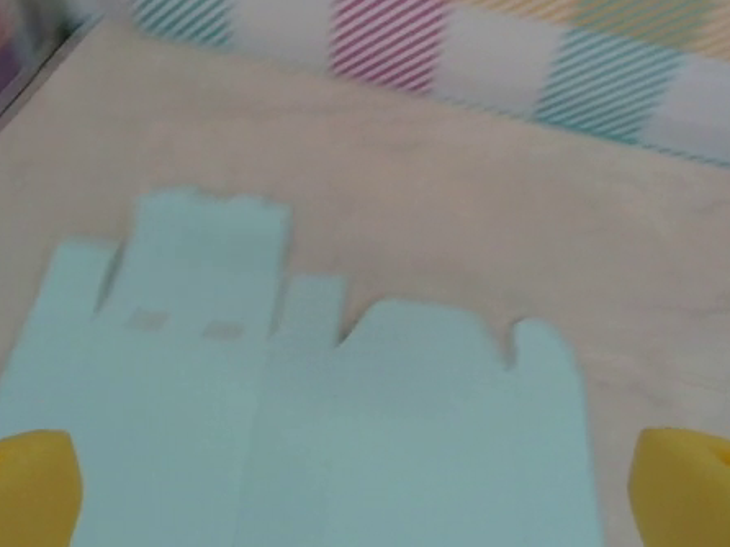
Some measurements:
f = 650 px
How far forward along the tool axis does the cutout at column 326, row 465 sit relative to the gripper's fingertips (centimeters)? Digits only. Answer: 17.4
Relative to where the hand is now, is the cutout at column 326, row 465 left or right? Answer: left
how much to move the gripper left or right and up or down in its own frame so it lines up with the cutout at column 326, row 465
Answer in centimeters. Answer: 1.2 to the left, 18.6 down
